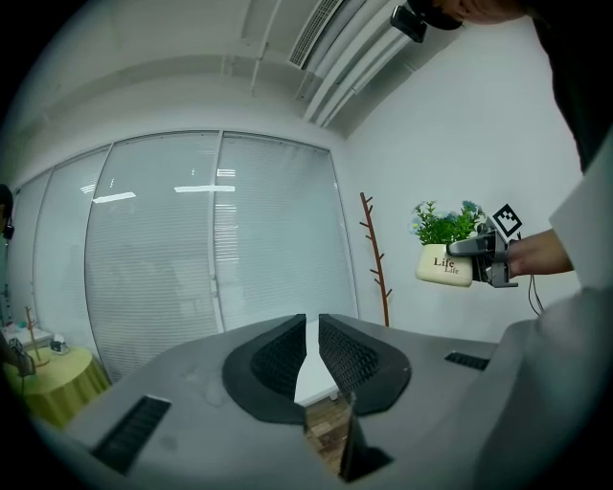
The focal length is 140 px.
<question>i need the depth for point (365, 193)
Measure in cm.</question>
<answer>I'd estimate 124.2 cm.</answer>
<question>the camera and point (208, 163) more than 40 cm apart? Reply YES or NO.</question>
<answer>YES.</answer>
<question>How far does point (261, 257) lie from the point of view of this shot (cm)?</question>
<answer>Roughly 87.3 cm.</answer>
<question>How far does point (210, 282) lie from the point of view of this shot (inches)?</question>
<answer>Roughly 28.5 in from the viewpoint.</answer>
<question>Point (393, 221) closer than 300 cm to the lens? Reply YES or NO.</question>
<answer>YES.</answer>
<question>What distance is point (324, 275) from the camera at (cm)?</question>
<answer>I'd estimate 104.5 cm.</answer>
